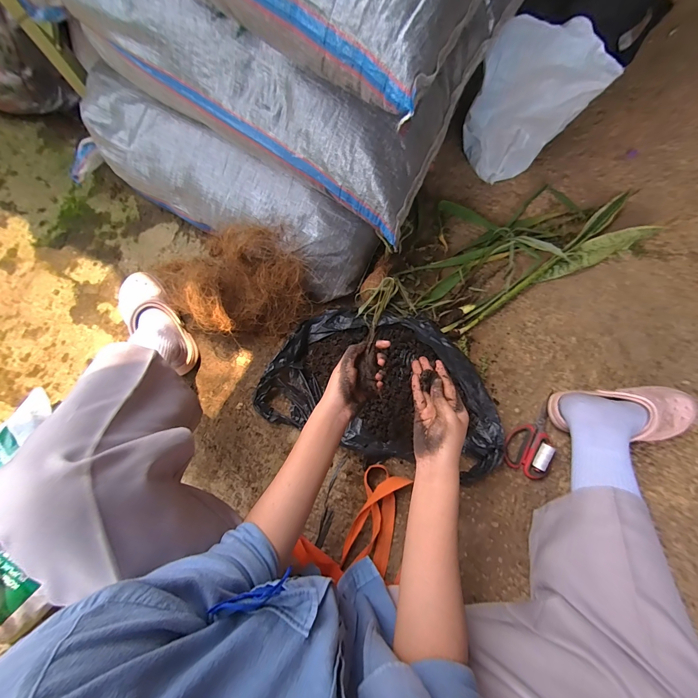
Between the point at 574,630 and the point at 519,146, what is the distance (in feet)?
3.127

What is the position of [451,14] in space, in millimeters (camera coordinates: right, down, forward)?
(120, -392, 370)

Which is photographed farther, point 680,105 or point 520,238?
point 680,105

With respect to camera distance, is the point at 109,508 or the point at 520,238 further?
the point at 520,238

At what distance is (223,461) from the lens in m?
0.651

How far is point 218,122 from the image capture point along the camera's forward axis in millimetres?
603

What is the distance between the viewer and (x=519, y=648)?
42.1 centimetres

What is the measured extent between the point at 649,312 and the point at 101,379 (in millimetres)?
1089

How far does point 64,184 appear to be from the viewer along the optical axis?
88.8 cm

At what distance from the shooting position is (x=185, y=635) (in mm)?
222

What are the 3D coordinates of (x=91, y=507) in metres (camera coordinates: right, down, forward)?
(-0.227, 0.140, 0.279)

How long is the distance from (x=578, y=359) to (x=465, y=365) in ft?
0.886

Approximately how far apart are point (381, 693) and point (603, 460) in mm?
490

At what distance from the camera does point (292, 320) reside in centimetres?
70.7

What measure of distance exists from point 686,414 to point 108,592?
89.2 centimetres

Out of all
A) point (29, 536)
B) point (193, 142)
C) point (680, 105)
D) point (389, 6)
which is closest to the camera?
point (29, 536)

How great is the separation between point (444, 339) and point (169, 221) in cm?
77.3

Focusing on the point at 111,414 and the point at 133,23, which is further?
the point at 133,23

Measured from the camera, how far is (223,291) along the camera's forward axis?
26.03 inches

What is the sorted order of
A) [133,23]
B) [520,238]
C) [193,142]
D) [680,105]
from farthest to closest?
1. [680,105]
2. [520,238]
3. [193,142]
4. [133,23]

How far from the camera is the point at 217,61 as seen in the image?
0.516 m

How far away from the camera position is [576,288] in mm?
766

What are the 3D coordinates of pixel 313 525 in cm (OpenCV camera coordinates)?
(-6.9, 34.3, 61.3)
